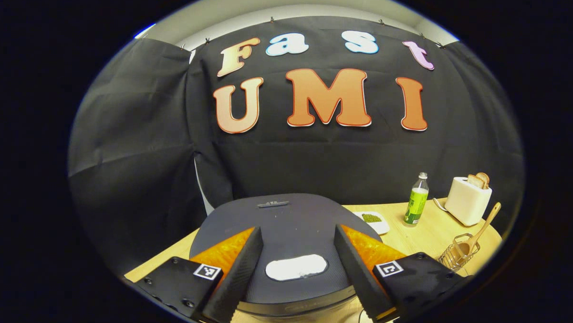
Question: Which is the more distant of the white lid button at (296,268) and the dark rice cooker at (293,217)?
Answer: The dark rice cooker

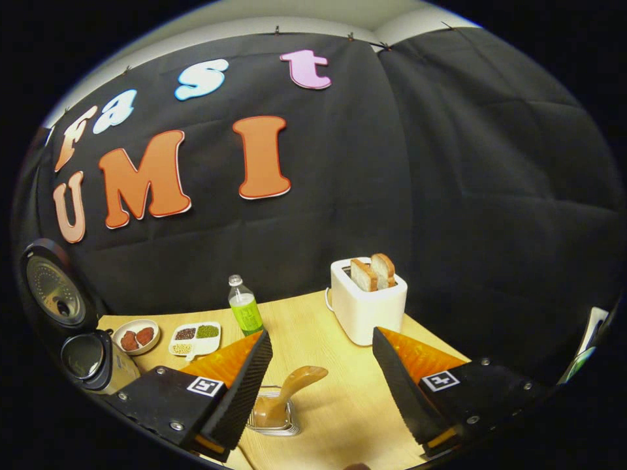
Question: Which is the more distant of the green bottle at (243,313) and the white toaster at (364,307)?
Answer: The green bottle

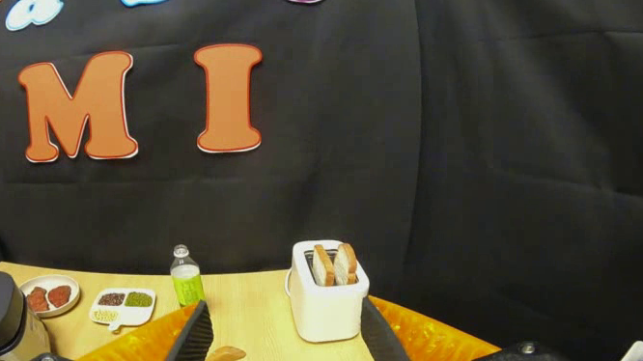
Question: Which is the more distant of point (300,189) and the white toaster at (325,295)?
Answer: Point (300,189)

